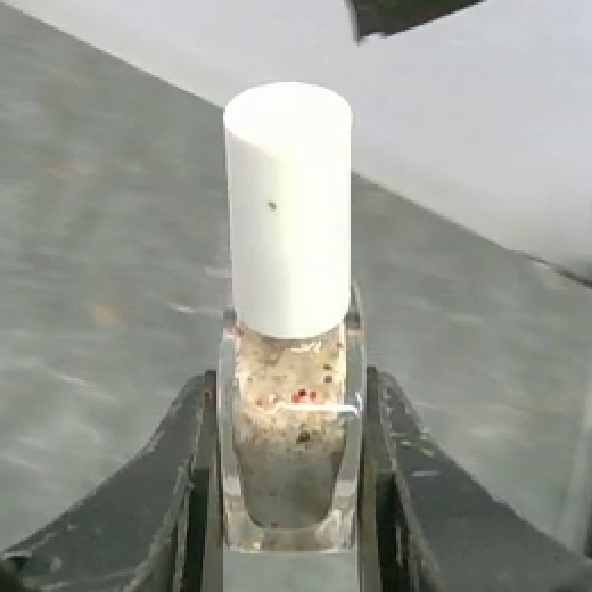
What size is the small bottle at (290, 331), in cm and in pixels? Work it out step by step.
Actual size ~ 6.6 cm
Endpoints: (290, 85), (290, 549)
Size in the image = 549 - 85 = 464 px
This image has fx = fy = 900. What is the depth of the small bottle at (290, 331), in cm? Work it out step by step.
Distance = focal length * actual size / size in the image = 900 * 6.6 / 464 = 12.8 cm
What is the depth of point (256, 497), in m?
0.127
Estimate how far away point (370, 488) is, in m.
0.127
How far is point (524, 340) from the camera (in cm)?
75.6
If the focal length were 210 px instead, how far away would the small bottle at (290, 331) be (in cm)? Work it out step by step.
Distance = focal length * actual size / size in the image = 210 * 6.6 / 464 = 3.0 cm
